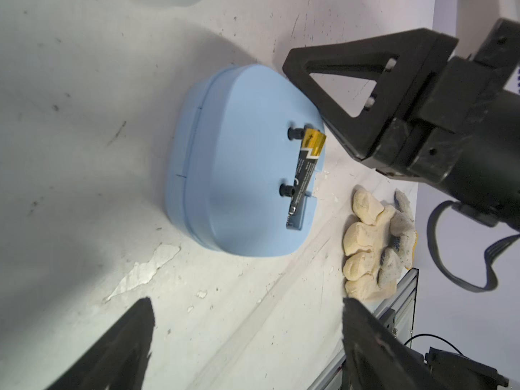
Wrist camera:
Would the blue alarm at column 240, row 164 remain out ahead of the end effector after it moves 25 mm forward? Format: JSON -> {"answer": true}
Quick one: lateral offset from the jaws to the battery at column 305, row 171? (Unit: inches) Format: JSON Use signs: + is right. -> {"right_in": 1.3}
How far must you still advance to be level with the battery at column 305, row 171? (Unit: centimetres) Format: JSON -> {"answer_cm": 6.4}
